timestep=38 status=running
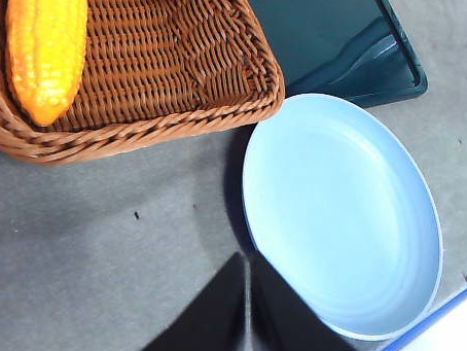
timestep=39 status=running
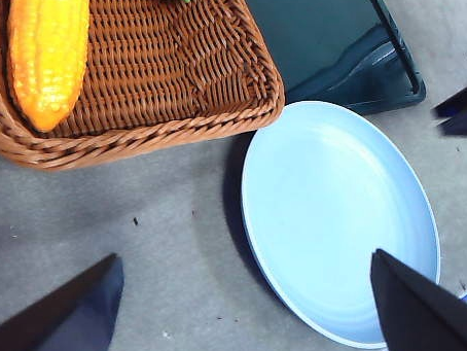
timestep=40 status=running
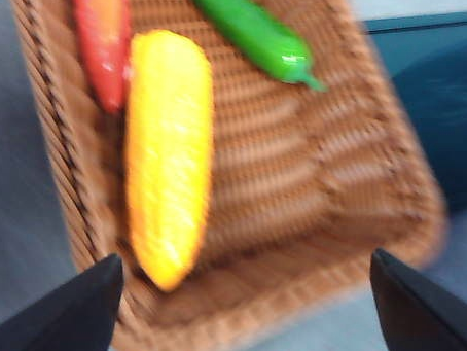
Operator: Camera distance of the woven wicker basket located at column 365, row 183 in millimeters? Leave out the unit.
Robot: 292
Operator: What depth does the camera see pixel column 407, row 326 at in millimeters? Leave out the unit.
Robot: 99
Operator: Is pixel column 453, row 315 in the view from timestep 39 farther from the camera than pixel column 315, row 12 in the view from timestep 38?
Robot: No.
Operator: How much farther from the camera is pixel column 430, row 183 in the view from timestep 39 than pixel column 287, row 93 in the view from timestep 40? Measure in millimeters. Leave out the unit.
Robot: 163
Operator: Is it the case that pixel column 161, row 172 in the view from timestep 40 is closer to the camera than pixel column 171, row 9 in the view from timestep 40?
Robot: Yes.
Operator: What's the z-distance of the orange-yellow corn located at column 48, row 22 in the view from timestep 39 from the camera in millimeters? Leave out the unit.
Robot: 266
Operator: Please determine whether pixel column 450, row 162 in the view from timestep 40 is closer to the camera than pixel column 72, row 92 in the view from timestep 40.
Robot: No.
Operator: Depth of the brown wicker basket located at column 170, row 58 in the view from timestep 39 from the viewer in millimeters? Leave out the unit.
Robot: 360
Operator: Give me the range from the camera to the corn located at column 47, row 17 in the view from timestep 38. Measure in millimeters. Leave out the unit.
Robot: 266
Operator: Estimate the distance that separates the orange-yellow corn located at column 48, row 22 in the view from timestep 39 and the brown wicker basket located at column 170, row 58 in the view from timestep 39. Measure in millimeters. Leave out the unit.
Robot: 109
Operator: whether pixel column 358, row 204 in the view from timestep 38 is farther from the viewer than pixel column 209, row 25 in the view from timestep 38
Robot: Yes.
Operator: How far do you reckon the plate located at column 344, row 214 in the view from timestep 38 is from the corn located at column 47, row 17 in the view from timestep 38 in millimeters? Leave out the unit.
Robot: 270
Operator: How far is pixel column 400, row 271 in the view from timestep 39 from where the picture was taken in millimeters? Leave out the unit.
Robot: 105
